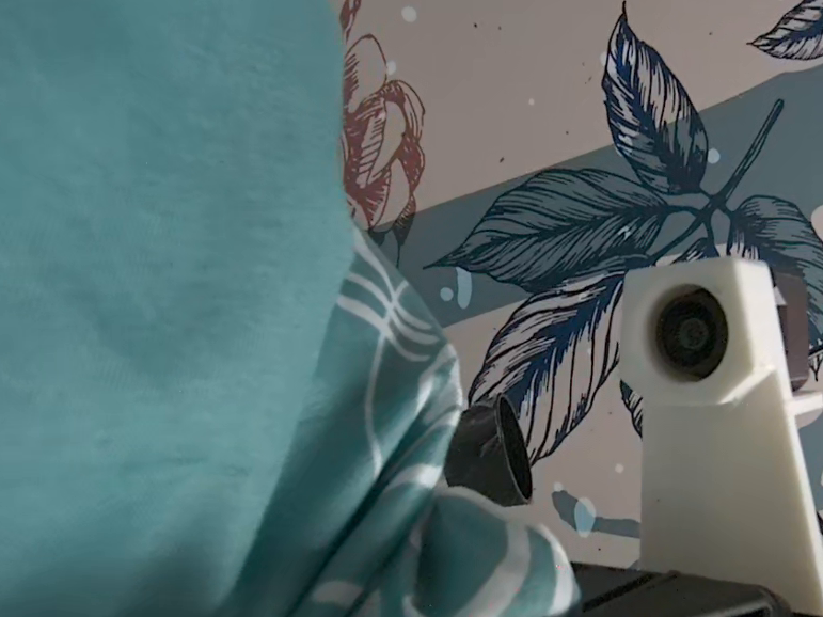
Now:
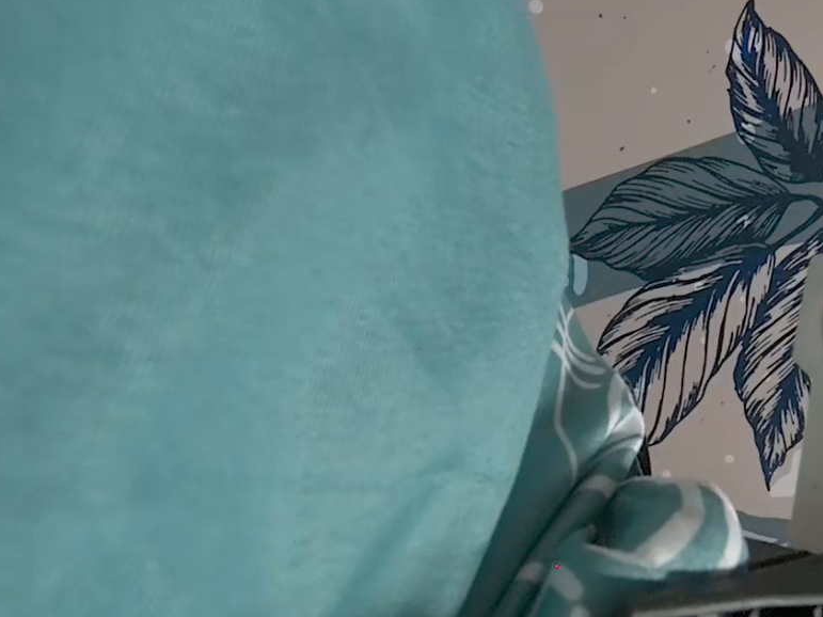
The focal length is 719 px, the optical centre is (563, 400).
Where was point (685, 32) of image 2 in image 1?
[561, 44]
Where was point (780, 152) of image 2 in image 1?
[657, 164]
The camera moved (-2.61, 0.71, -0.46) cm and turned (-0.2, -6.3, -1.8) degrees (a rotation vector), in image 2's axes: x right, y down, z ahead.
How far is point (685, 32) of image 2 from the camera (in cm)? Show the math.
Same point in image 1: (561, 44)
Lens distortion: small, but non-square pixels can throw off triangulation
Estimated depth: about 53.1 cm
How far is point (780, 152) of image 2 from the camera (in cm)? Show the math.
Same point in image 1: (657, 164)
Lens distortion: small, but non-square pixels can throw off triangulation
Estimated depth: about 52.9 cm
